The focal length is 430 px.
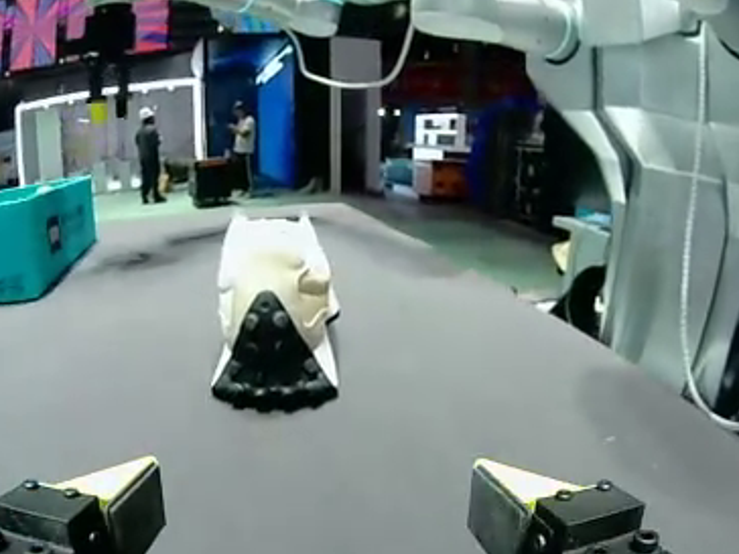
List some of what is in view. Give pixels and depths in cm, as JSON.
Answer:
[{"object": "shoe", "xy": [275, 315], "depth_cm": 26.8}]

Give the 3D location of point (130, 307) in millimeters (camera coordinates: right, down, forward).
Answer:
(-281, 32, 452)

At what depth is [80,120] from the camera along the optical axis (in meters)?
4.58

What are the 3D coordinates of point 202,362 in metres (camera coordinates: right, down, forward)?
(-0.144, 0.072, 0.345)

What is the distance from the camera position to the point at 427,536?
0.19 metres

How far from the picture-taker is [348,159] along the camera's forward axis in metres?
6.65

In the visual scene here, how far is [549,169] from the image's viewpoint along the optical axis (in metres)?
4.38

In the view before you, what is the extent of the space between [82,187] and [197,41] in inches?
235.09

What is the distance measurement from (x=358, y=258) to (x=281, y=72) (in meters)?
6.18

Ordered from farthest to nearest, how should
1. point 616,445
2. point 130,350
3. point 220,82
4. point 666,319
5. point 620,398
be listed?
point 220,82
point 666,319
point 130,350
point 620,398
point 616,445

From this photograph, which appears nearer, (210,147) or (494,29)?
(494,29)

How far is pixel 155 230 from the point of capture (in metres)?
0.87

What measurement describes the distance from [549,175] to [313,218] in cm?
414.3

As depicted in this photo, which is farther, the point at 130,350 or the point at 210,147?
the point at 210,147

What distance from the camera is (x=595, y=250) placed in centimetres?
119.7

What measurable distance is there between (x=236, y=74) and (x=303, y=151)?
1.61 meters

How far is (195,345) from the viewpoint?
372 mm

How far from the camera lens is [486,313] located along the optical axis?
47.6cm
